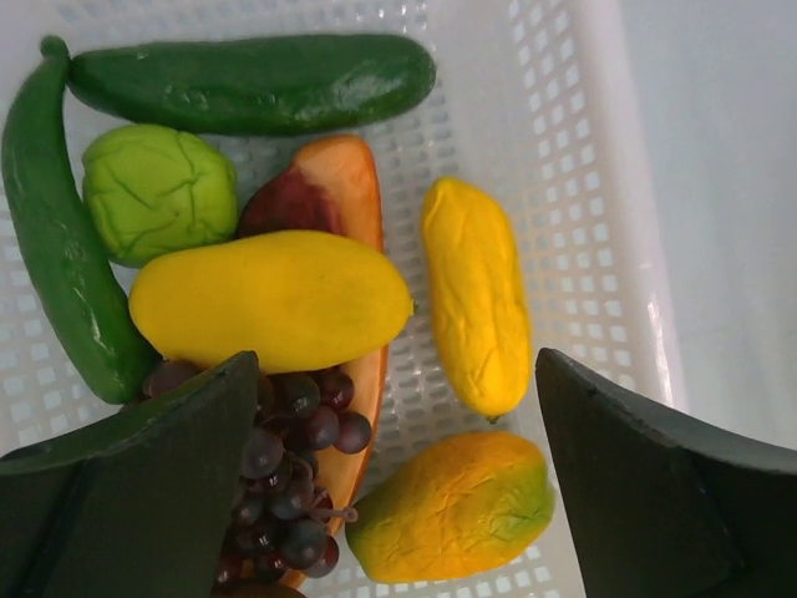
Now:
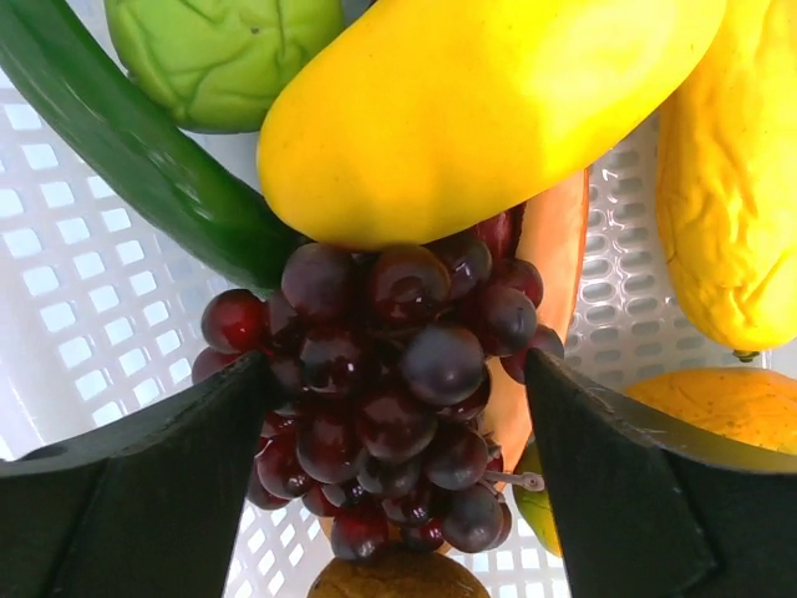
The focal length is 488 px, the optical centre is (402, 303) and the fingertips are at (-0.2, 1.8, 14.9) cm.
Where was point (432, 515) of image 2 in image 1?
[274, 544]
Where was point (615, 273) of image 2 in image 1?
[418, 369]
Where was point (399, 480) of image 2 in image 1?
[243, 510]
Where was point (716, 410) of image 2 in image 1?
[465, 453]
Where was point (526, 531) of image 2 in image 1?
[356, 567]
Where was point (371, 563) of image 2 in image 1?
[228, 589]
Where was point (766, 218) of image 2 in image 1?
[477, 329]
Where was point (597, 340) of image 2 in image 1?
[410, 418]
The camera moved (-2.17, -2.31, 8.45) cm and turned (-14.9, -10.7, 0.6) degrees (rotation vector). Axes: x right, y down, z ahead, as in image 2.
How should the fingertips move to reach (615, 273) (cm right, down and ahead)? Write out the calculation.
Same point in image 1: (418, 369)
Lens distortion: small
With the camera's turn undone = (418, 369) rotated by (14.9, 10.7, -0.6) degrees = (511, 240)
Parallax in x = 511 - 615 = -104 px
Pixels from centre = 511 - 402 = 109 px
Depth = (focal length × move right - pixels from centre × move ahead) / parallax = (488 × (-2.17) - 109 × 8.45) / (-104) = (-1058.96 - 921.05) / (-104) = -1980.01 / (-104) = 19.0 cm
Right of the camera = (x - centre x) × depth / focal length = (615 - 402) × 19.0 / 488 = 8.3 cm
Down from the camera = (y - centre y) × depth / focal length = (273 - 303) × 19.0 / 488 = -1.2 cm
From the fingertips = (right, down, depth) - fingertips = (8.3, -1.2, 19.0) - (-0.2, 1.8, 14.9) = (8.5, -3.0, 4.1) cm
Between the fingers? no
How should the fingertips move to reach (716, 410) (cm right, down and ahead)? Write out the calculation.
Same point in image 1: (465, 453)
Lens distortion: small
With the camera's turn undone = (465, 453) rotated by (14.9, 10.7, -0.6) degrees = (557, 324)
Parallax in x = 557 - 716 = -159 px
Pixels from centre = 557 - 402 = 155 px
Depth = (focal length × move right - pixels from centre × move ahead) / parallax = (488 × (-2.17) - 155 × 8.45) / (-159) = (-1058.96 - 1309.75) / (-159) = -2368.71 / (-159) = 14.9 cm
Right of the camera = (x - centre x) × depth / focal length = (716 - 402) × 14.9 / 488 = 9.6 cm
Down from the camera = (y - centre y) × depth / focal length = (410 - 303) × 14.9 / 488 = 3.3 cm
From the fingertips = (right, down, depth) - fingertips = (9.6, 3.3, 14.9) - (-0.2, 1.8, 14.9) = (9.8, 1.5, 0.0) cm
Between the fingers? no
